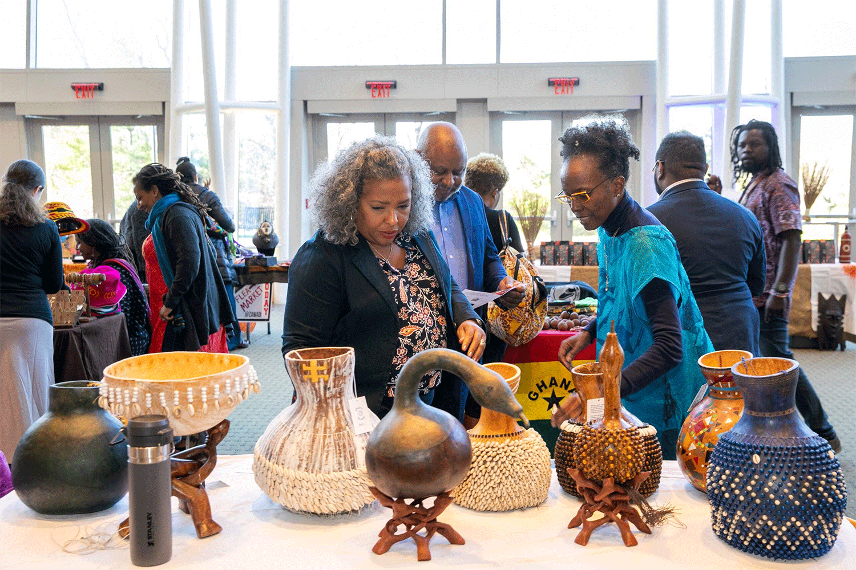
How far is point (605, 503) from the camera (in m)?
1.219
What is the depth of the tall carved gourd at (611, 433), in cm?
125.2
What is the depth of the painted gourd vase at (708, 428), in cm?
135.8
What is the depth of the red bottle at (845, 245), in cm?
664.5
